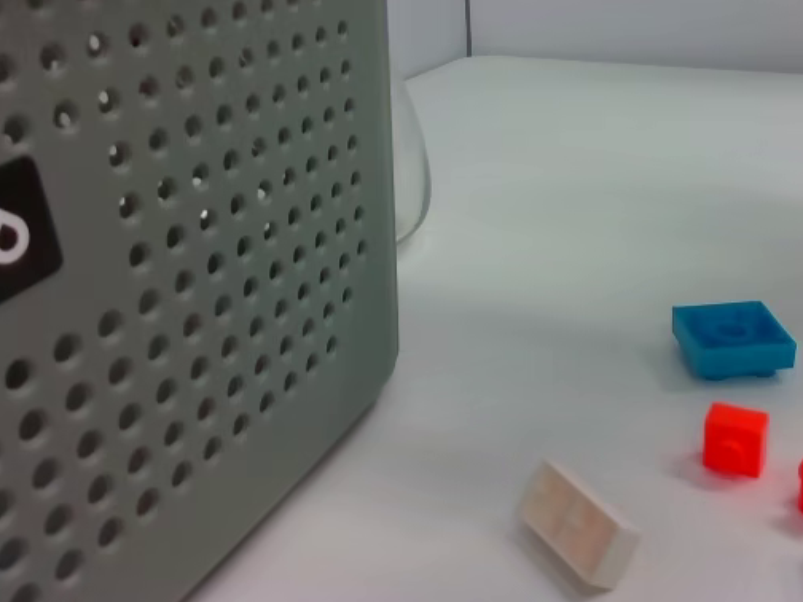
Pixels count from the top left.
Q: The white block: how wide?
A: around 0.017 metres
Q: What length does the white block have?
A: around 0.034 metres
